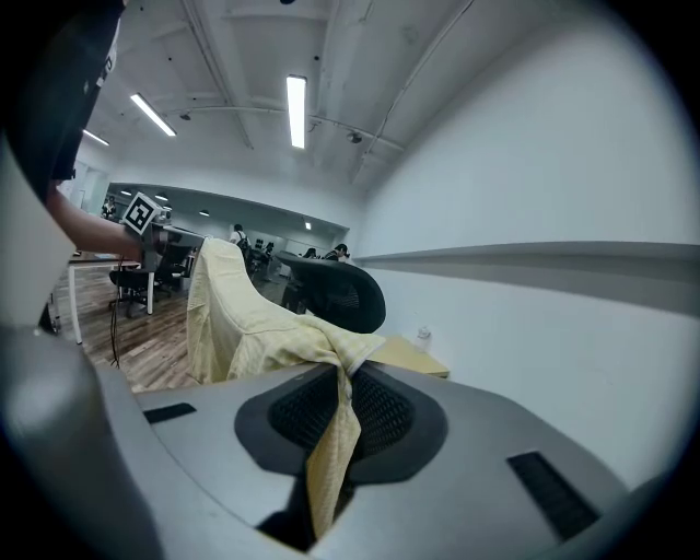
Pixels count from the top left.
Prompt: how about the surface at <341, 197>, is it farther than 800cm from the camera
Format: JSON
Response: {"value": false}

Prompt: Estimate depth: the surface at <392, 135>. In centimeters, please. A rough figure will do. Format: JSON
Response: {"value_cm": 178}

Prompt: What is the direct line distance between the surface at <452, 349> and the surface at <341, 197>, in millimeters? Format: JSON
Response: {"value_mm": 3603}

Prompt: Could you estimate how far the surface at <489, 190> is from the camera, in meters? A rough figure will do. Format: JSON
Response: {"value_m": 0.70}

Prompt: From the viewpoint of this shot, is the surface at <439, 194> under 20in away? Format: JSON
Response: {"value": false}

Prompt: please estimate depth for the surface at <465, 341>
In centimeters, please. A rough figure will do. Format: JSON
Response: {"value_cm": 84}

